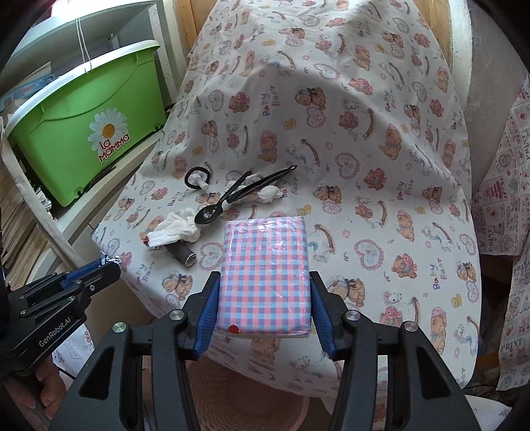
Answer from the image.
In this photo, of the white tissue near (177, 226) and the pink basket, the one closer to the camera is the white tissue.
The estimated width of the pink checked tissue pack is 2 inches.
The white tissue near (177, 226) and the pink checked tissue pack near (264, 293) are 6 inches apart.
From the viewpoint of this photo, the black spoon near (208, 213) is 9 inches away.
